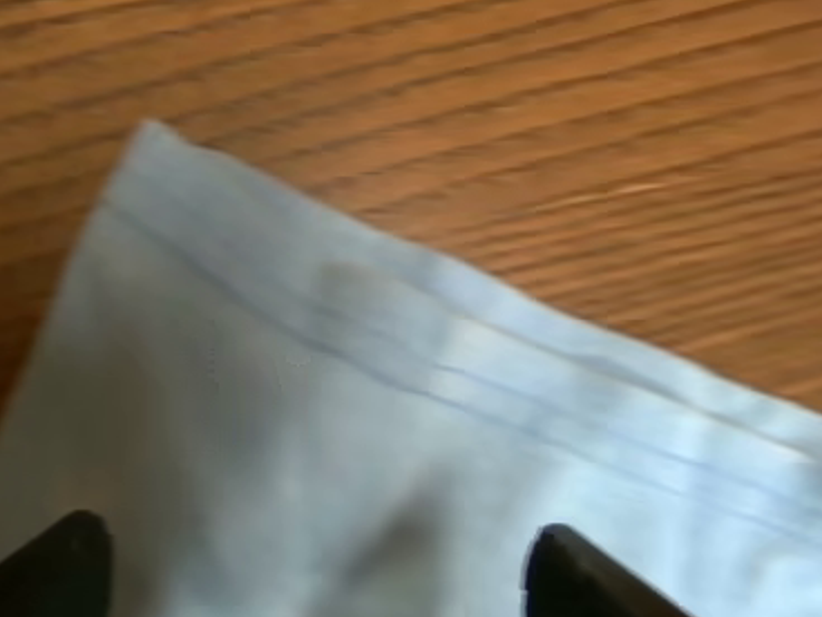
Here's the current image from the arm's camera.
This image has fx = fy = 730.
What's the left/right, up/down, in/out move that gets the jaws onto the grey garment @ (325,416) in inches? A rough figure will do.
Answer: Right 0 inches, up 0 inches, forward 1 inch
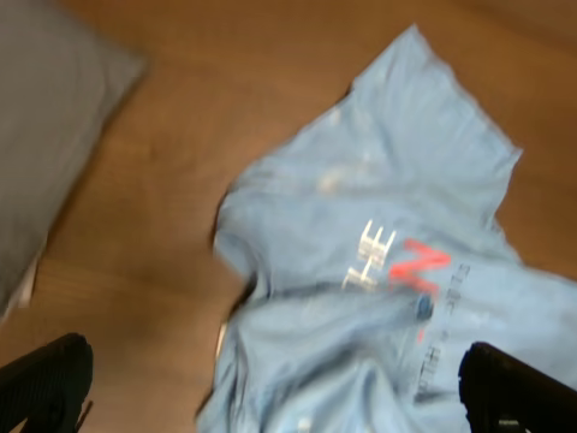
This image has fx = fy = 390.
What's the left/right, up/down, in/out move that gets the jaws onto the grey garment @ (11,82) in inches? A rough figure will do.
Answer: Left 7 inches, up 2 inches, forward 8 inches
